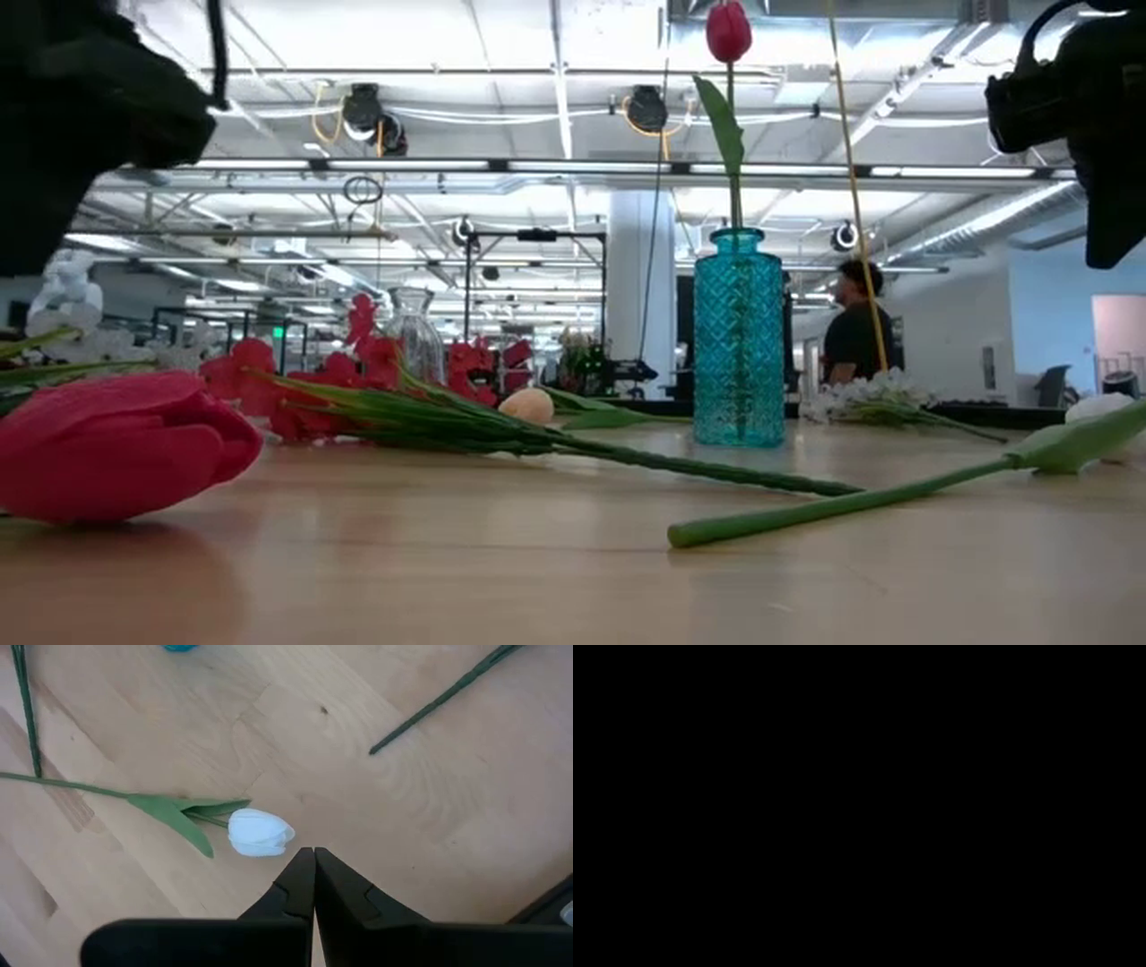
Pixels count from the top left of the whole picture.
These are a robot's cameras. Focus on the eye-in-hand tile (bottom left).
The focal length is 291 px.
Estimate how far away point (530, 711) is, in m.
0.18
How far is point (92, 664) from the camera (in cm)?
25.2
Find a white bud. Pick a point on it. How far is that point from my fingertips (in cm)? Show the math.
Where the fingertips would meet: pixel (316, 857), depth ≈ 10.9 cm
White bud: pixel (261, 835), depth ≈ 20.0 cm
Ahead = object depth − fingertip depth = 20.0 − 10.9 = 9.1 cm
Right of the fingertips ≈ -2.9 cm
Down from the fingertips ≈ 0.0 cm
Distance = √(ahead² + right² + down²) = √(9.1² + (-2.9)² + 0.0²) = 9.6 cm
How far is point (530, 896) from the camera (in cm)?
19.0
